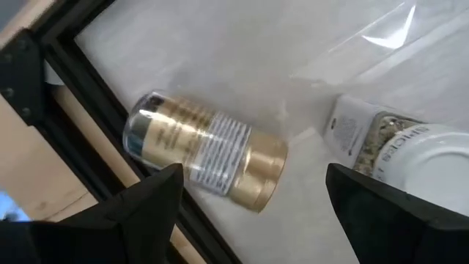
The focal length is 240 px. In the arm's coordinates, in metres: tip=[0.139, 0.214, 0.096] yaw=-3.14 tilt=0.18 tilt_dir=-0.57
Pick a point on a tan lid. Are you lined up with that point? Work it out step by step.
Tan lid: at (259, 169)
Going straight down, the gripper lands at: (263, 140)
Error right in the picture: about -0.002 m
Error up in the picture: about -0.017 m
Picture right, in the arm's axes = (cos(yaw), sin(yaw)) = (cos(-3.14), sin(-3.14)) = (-1.000, -0.002)
Picture up, in the arm's axes = (-sin(yaw), cos(yaw)) = (0.002, -1.000)
Move = error right * picture right + error up * picture up = -0.002 * (-1.000, -0.002) + (-0.017) * (0.002, -1.000) = (0.002, 0.017) m
New position = tip + move = (0.139, 0.214) + (0.002, 0.017) = (0.141, 0.231) m
Length of the move = sqrt(0.002^2 + 0.017^2) = 0.017 m
Lined up (within 0.02 m)? 0.017 < 0.02, so yes
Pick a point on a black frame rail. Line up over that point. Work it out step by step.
Black frame rail: at (88, 95)
Going straight down, the gripper lands at: (263, 140)
Error right in the picture: about -0.156 m
Error up in the picture: about 0.027 m
Picture right, in the arm's axes = (cos(yaw), sin(yaw)) = (cos(-3.14), sin(-3.14)) = (-1.000, -0.002)
Picture up, in the arm's axes = (-sin(yaw), cos(yaw)) = (0.002, -1.000)
Move = error right * picture right + error up * picture up = -0.156 * (-1.000, -0.002) + 0.027 * (0.002, -1.000) = (0.156, -0.027) m
New position = tip + move = (0.139, 0.214) + (0.156, -0.027) = (0.295, 0.187) m
Length of the move = sqrt(0.156^2 + (-0.027)^2) = 0.158 m
Lined up already (within 0.02 m)? 0.158 >= 0.02, so no
